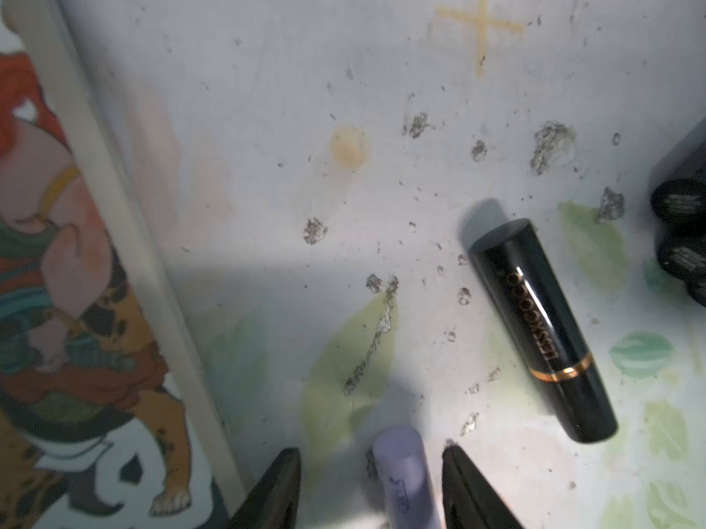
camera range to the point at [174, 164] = 8.9 centimeters
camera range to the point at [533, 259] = 9.2 centimeters
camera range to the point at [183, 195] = 8.9 centimeters
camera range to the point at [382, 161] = 9.9 centimeters
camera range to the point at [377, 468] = 9.1 centimeters
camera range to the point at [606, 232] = 11.5 centimeters
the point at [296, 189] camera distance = 9.4 centimeters
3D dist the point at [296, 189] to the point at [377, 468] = 8.6 centimeters
